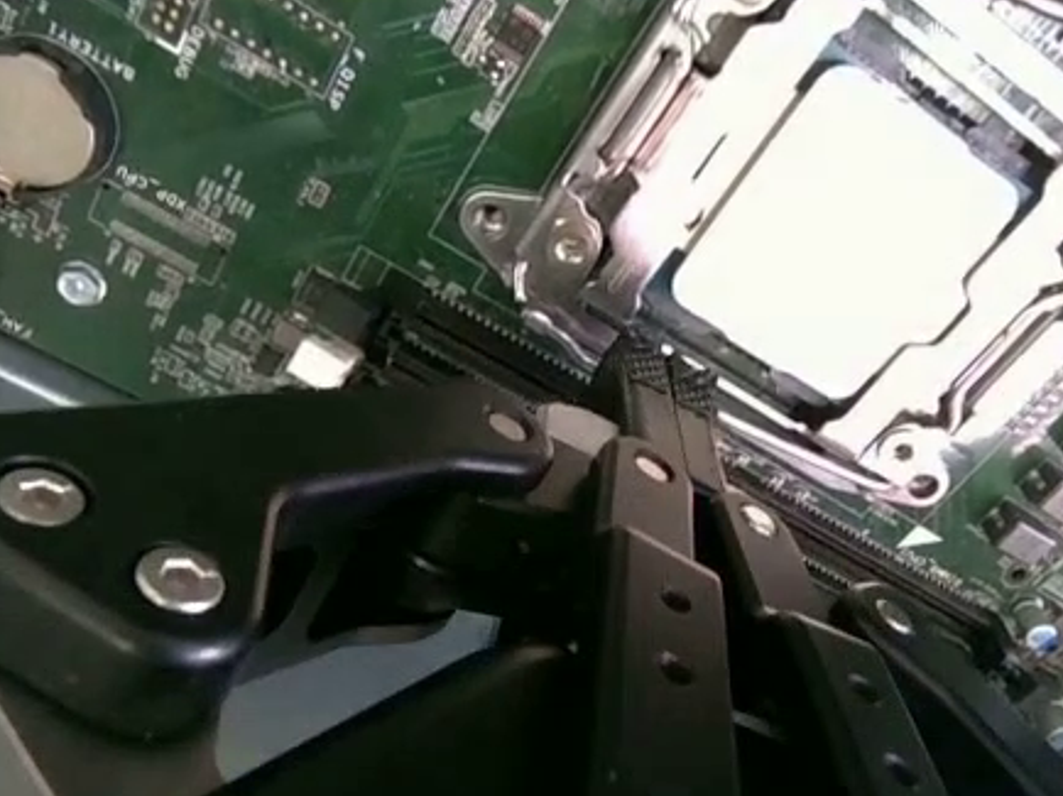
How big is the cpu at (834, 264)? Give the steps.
Physical size ≈ 4.3 cm
Edge pixels: (765, 360), (939, 123)
Size in pixels = √((939 − 765)² + (360 − 123)²) = 294 px
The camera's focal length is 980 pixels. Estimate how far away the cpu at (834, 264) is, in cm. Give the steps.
Distance = focal length × physical size / size in pixels = 980 × 4.3 / 294 = 14.3 cm
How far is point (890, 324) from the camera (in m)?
0.16
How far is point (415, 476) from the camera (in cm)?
9.9
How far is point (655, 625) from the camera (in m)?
0.09
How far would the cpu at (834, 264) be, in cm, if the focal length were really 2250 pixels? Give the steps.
Distance = focal length × physical size / size in pixels = 2250 × 4.3 / 294 = 32.9 cm
